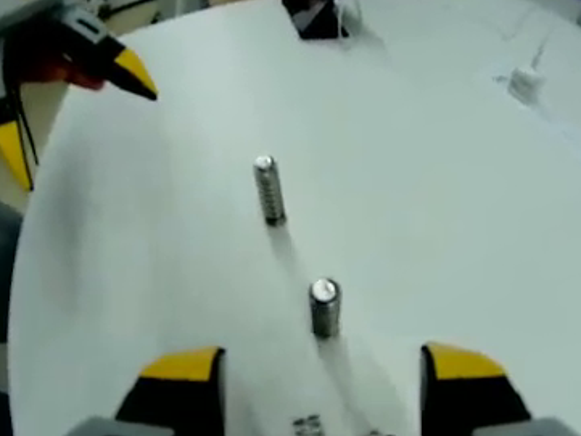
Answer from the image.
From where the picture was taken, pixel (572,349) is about 15.5 cm away.
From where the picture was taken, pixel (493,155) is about 27.0 cm away.
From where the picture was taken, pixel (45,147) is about 34.7 cm away.
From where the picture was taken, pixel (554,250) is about 20.3 cm away.
